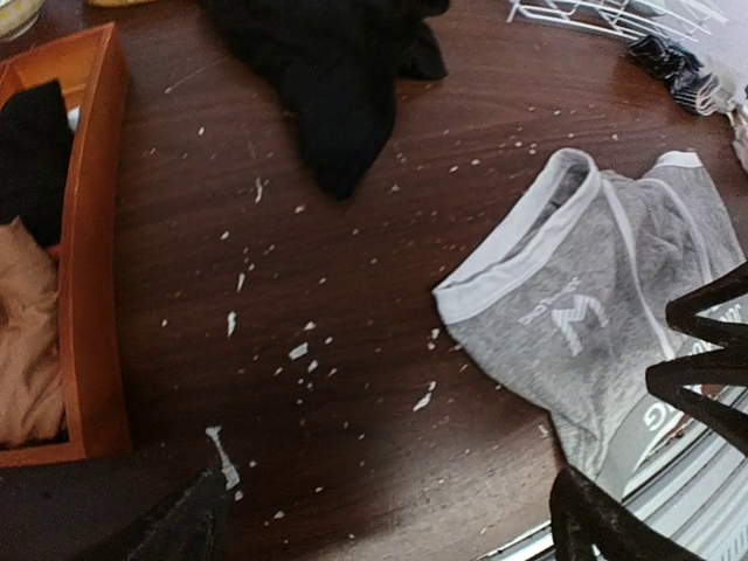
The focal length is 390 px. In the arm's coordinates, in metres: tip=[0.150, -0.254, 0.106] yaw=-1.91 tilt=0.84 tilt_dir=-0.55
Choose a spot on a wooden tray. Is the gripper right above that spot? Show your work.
Wooden tray: at (87, 61)
Going straight down, the gripper lands at: (346, 469)
Offset right in the picture ≈ -0.207 m
Offset up in the picture ≈ 0.236 m
Picture right, in the arm's axes = (cos(yaw), sin(yaw)) = (cos(-1.91), sin(-1.91)) = (-0.333, -0.943)
Picture up, in the arm's axes = (-sin(yaw), cos(yaw)) = (0.943, -0.333)
Move = offset right × picture right + offset up × picture up = -0.207 × (-0.333, -0.943) + 0.236 × (0.943, -0.333) = (0.291, 0.117) m
New position = tip + move = (0.150, -0.254) + (0.291, 0.117) = (0.441, -0.137) m
Distance to move = √(0.291² + 0.117²) = 0.314 m
Lined up (within 0.02 m)? 0.314 ≥ 0.02, so no
